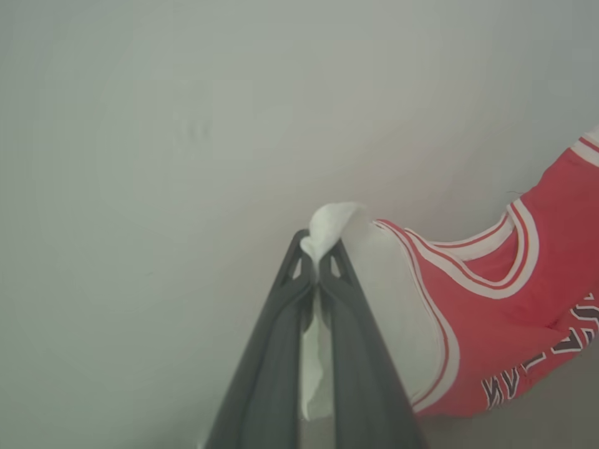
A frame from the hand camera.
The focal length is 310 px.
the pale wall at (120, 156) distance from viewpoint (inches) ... 11.0
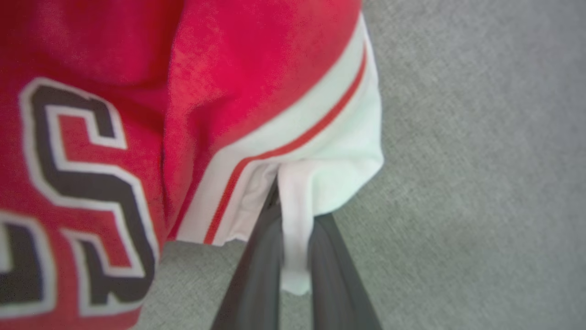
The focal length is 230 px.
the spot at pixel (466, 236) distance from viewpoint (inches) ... 4.3
